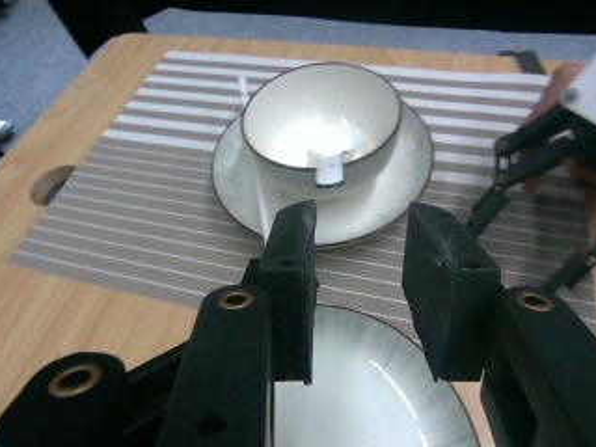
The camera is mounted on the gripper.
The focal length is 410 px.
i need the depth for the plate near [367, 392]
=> 9.3in.
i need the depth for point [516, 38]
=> 50.4in.
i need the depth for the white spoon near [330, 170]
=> 9.5in.
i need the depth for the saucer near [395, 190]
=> 12.6in.
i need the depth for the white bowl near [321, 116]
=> 13.1in.
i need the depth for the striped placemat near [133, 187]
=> 15.0in.
